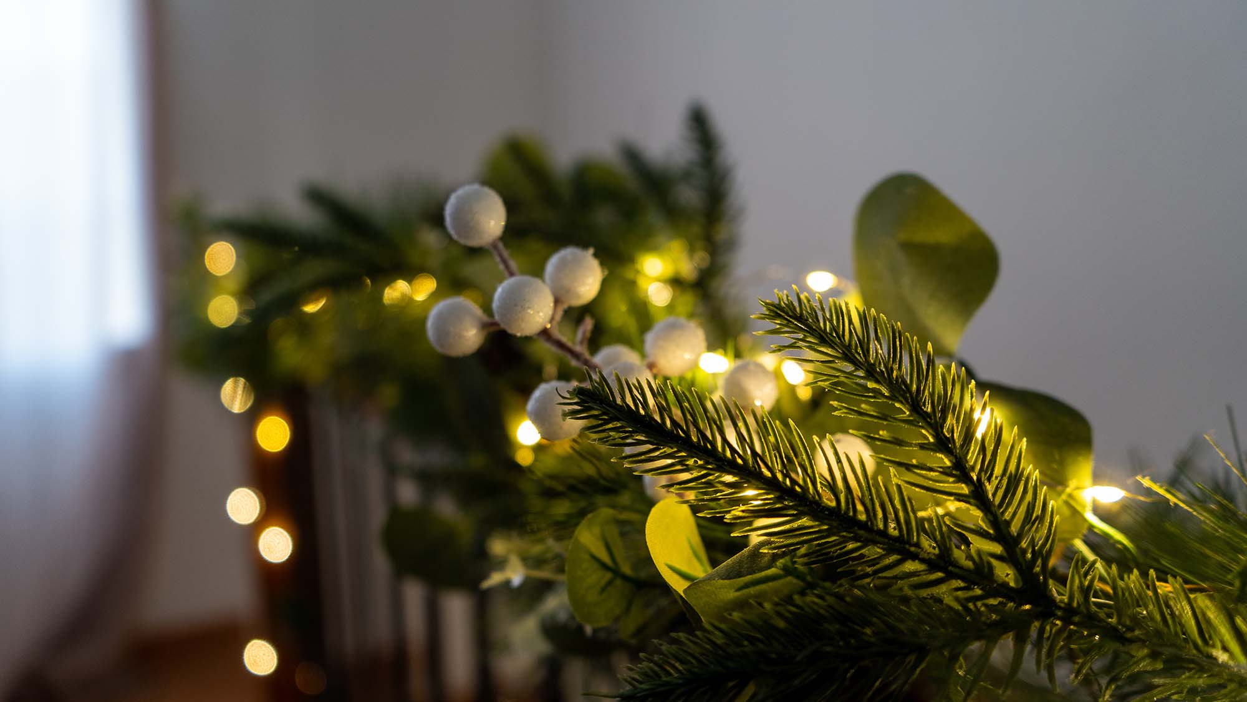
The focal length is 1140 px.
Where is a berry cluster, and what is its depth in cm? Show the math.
Position in the image: (550, 307)
Endpoints: (447, 230), (769, 407)
Apparent span = √((769 - 447)² + (407 - 230)²) = 367 px
True span ≈ 9.7 cm
Depth = focal length × true span / apparent span = 1140 × 9.7 / 367 = 30.1 cm
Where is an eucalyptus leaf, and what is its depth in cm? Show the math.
Position in the image: (921, 260)
Endpoints: (881, 181), (960, 337)
Apparent span = √((960 - 881)² + (337 - 181)²) = 175 px
True span ≈ 4.9 cm
Depth = focal length × true span / apparent span = 1140 × 4.9 / 175 = 31.9 cm
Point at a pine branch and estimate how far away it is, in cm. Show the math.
Position in the image: (928, 421)
Endpoints: (785, 294), (1050, 556)
Apparent span = √((1050 - 785)² + (556 - 294)²) = 373 px
True span ≈ 8.1 cm
Depth = focal length × true span / apparent span = 1140 × 8.1 / 373 = 24.8 cm
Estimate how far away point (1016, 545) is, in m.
0.245
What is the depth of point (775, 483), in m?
0.244
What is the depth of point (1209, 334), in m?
0.457
